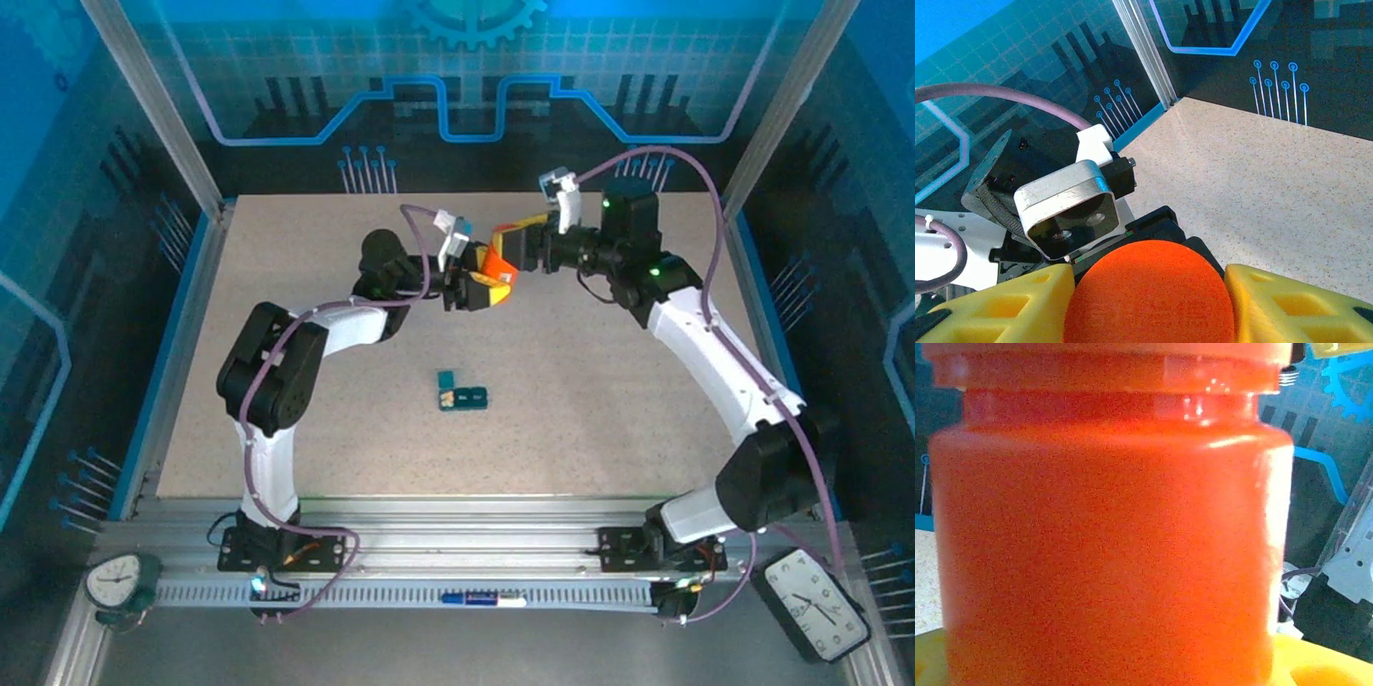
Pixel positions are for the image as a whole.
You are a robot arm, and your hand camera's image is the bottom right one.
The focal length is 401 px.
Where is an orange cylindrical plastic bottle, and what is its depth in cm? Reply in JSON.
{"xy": [1112, 589], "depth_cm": 5.0}
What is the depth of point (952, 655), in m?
0.062
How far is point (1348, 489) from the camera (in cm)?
75.0
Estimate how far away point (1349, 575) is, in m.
0.403
